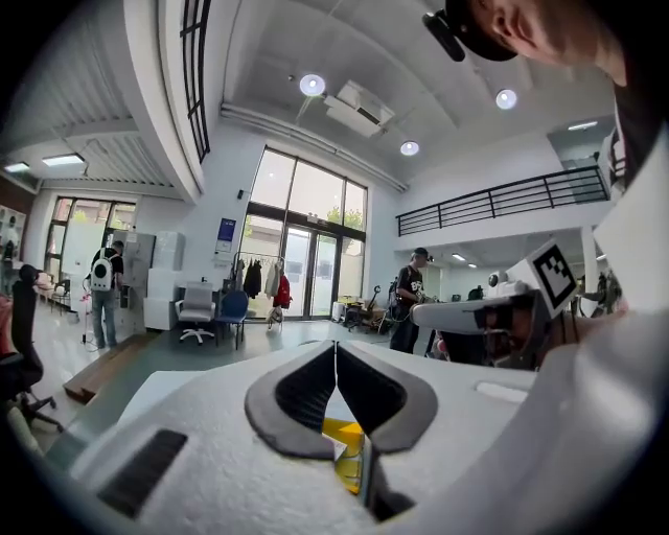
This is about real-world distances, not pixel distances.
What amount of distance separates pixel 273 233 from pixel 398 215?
443.4 centimetres

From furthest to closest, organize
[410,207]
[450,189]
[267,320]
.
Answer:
[410,207], [450,189], [267,320]

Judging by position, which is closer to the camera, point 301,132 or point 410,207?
point 301,132

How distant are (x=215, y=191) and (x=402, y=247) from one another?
18.104 ft

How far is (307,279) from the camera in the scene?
4058mm

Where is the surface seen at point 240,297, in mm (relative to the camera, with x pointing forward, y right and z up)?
(2369, -1557, -571)

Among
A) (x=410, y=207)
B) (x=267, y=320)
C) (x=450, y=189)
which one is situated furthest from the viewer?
(x=410, y=207)

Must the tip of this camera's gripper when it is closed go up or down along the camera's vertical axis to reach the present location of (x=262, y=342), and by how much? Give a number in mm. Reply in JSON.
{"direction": "down", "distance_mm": 1286}

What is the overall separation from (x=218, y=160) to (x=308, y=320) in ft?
14.574

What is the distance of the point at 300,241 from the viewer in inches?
158.35

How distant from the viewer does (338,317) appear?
13.534ft

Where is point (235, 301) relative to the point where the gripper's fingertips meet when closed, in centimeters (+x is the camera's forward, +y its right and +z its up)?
(220.4, -163.6, -58.2)

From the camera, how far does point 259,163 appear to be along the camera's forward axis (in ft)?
10.943

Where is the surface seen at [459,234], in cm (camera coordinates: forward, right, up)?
(370.2, 347.9, 79.5)

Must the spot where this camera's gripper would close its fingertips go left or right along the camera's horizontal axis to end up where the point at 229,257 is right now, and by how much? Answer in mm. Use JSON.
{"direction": "left", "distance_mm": 2104}

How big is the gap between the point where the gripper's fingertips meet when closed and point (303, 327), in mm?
3758

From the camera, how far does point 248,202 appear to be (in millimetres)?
3069

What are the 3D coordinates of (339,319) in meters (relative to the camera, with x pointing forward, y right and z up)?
(4.122, 0.122, -1.524)

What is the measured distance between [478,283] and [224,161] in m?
8.865

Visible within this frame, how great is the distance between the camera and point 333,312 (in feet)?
13.913

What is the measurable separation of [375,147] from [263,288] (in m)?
5.609

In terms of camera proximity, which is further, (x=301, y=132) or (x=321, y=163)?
(x=321, y=163)

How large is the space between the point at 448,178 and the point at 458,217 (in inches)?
54.86

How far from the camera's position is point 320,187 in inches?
173.00

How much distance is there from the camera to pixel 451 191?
393.0cm

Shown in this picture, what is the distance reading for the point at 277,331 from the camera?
297.5cm

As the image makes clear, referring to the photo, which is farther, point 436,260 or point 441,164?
point 436,260
